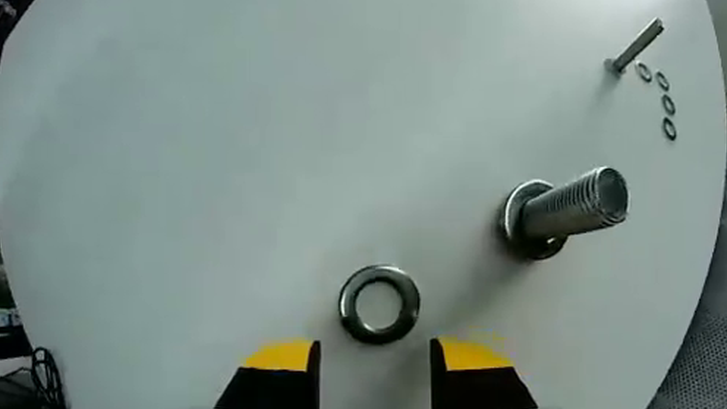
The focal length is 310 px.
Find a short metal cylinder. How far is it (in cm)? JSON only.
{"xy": [591, 203], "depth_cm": 8.1}
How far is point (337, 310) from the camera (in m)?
0.138
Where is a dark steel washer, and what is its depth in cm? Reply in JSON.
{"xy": [392, 276], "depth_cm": 13.9}
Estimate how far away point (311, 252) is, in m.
0.143
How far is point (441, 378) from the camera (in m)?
0.076
